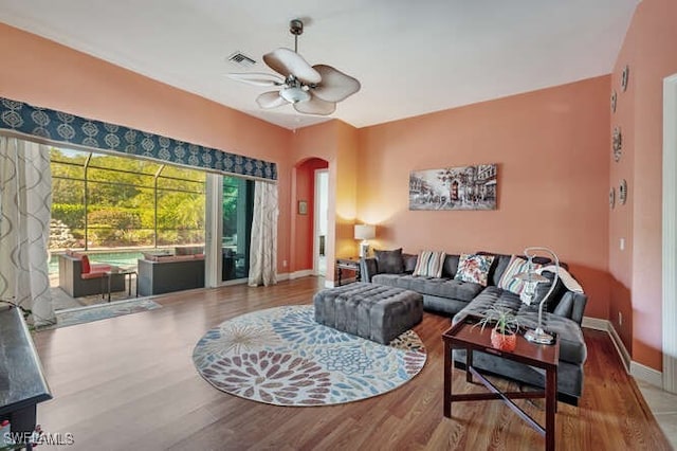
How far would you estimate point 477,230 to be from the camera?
4887mm

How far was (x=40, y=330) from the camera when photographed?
3.33 m

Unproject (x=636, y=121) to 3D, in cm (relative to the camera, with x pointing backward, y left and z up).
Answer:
(-269, -264, 92)

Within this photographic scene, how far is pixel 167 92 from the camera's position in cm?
451

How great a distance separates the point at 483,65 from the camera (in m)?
3.74

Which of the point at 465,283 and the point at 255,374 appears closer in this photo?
the point at 255,374

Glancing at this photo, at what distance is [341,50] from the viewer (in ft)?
11.4

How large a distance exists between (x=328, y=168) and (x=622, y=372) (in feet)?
17.2

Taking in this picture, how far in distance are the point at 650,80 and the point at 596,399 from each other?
260cm

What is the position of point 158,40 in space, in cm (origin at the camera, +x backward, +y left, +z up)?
(-338, 200, 205)

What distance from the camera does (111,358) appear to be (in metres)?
2.77

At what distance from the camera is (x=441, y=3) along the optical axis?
107 inches

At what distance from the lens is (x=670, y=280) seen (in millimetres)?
2346

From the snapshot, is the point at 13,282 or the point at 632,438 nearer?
the point at 632,438

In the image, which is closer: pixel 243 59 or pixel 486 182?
pixel 243 59

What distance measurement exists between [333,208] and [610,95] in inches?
169

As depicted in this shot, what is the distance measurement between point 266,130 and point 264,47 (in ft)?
8.64

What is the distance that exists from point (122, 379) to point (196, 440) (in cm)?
110

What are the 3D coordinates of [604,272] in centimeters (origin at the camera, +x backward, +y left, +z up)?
(-388, -340, -60)

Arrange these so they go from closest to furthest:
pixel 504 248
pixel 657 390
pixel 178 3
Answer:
pixel 657 390 < pixel 178 3 < pixel 504 248

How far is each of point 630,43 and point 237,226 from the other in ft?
19.8

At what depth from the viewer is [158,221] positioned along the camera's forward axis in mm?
6543

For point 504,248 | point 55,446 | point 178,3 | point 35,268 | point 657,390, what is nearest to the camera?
point 55,446
